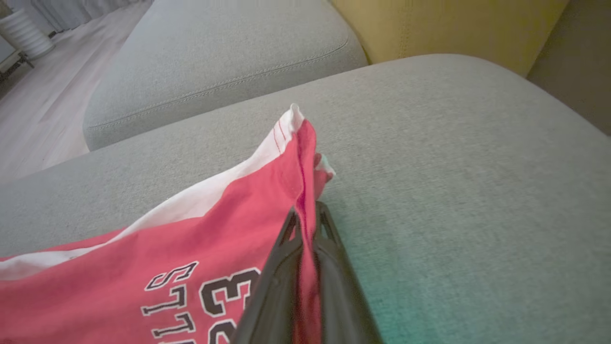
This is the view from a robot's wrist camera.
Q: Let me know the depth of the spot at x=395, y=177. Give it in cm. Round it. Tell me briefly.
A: 17 centimeters from the camera.
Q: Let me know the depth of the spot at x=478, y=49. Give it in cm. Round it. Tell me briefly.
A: 36 centimeters from the camera.
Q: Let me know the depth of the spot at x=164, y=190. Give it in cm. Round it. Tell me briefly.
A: 20 centimeters from the camera.
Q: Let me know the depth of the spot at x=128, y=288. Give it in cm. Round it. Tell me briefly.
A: 11 centimeters from the camera.
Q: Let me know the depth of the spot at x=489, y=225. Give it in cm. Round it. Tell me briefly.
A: 14 centimeters from the camera.
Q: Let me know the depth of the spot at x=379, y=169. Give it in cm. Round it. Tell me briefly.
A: 17 centimeters from the camera.
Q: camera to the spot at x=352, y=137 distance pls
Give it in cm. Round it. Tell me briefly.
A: Around 20 centimeters.
